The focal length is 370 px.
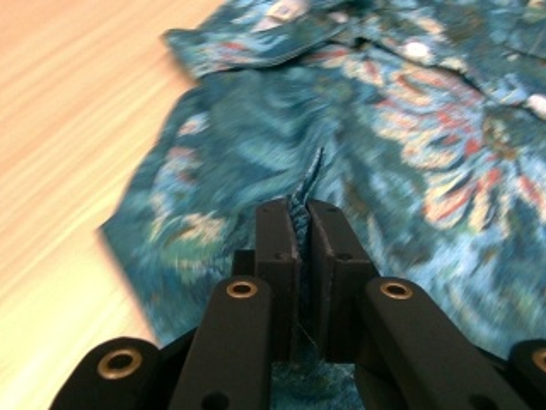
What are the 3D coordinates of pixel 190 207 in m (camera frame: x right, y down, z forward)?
(-0.038, 0.001, 0.167)

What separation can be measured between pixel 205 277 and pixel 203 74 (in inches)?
4.77

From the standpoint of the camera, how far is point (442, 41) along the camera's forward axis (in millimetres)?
215

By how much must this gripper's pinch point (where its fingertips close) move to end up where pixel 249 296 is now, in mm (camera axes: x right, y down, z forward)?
(-11, 10, -42)

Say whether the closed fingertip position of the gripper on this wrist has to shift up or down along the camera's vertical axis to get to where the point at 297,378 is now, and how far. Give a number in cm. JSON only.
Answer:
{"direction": "down", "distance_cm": 4.4}

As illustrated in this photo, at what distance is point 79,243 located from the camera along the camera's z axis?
0.528 ft

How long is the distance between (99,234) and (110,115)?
0.071 meters

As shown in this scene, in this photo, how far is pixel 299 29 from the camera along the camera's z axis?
8.74 inches

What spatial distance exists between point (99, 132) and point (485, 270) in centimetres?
19.0

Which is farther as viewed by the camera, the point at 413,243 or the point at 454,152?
the point at 454,152

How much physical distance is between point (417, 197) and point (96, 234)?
0.144 metres

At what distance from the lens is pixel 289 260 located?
8.3 centimetres

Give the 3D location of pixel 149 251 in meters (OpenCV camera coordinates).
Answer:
(-0.052, 0.020, 0.155)

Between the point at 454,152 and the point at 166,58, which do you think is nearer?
the point at 454,152

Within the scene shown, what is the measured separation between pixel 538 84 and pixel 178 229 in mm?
199

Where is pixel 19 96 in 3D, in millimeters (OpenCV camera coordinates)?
(-145, -62, 207)

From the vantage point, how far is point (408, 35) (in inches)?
8.60

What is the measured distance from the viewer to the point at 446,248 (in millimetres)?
151

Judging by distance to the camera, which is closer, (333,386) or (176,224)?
(333,386)

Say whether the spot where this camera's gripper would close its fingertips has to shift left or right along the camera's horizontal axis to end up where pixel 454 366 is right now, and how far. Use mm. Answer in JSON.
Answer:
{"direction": "right", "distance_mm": 20}

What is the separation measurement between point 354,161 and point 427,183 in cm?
3.4

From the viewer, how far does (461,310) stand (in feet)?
0.430

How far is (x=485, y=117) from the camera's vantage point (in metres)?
0.188

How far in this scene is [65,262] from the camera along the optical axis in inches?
6.18

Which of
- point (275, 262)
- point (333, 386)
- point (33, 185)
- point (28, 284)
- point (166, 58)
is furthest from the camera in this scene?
point (166, 58)

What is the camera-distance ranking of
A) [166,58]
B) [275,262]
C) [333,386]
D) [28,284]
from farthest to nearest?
[166,58]
[28,284]
[333,386]
[275,262]

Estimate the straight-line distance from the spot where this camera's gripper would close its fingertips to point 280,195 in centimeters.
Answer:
5.4
